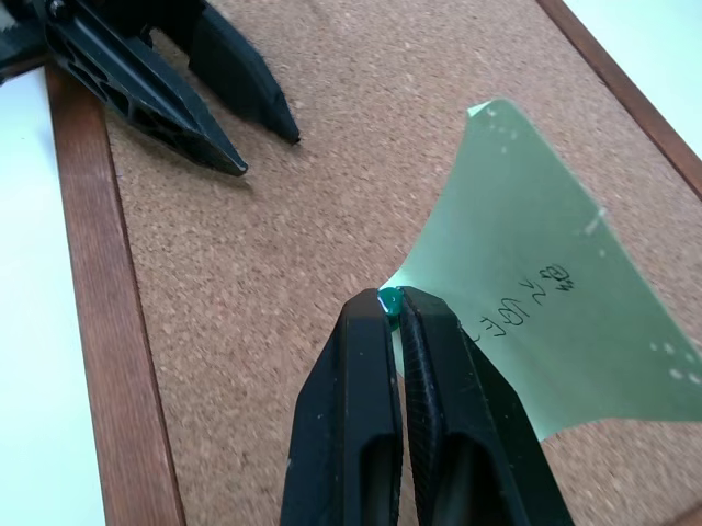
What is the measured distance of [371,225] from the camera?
0.560 feet

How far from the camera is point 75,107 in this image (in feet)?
0.558

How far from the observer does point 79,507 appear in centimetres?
12.1

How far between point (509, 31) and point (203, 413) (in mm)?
260

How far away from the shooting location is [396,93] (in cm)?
20.8

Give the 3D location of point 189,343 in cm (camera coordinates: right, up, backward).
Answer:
(-5.0, -2.6, -13.7)

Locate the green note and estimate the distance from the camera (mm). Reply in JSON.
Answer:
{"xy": [538, 295], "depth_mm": 80}

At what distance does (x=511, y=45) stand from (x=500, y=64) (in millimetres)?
21

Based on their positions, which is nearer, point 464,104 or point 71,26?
point 71,26

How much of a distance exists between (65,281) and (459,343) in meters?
0.139

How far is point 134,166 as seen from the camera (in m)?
0.163

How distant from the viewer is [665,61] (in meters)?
0.273

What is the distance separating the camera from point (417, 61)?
0.222 meters

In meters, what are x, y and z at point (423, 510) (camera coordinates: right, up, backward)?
(0.012, -0.038, -0.066)

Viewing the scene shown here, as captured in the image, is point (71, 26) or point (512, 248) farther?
point (71, 26)

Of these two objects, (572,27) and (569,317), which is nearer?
(569,317)

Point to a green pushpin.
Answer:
(388, 300)

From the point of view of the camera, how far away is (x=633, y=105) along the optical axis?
24.0 cm

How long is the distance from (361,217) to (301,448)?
12.1 cm
